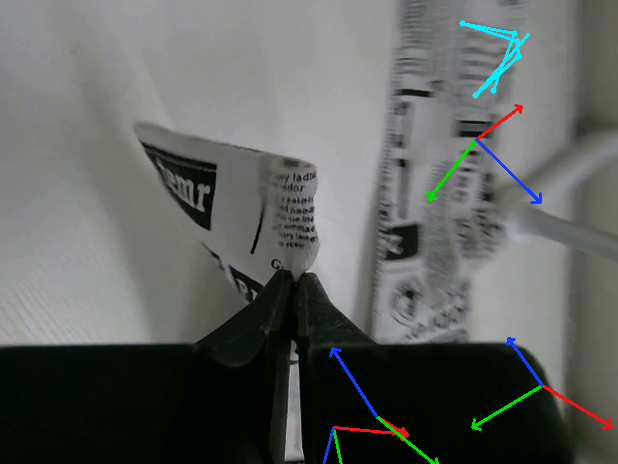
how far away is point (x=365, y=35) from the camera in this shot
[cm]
28.4
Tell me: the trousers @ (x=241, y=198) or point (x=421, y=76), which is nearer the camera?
trousers @ (x=241, y=198)
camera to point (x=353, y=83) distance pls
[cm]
29.2
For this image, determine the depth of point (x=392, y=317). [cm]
36.6
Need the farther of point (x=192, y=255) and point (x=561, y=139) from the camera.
point (x=561, y=139)
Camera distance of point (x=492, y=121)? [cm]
37.4
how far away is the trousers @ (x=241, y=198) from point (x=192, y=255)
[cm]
13.6
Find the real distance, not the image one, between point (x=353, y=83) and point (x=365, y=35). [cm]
3.6
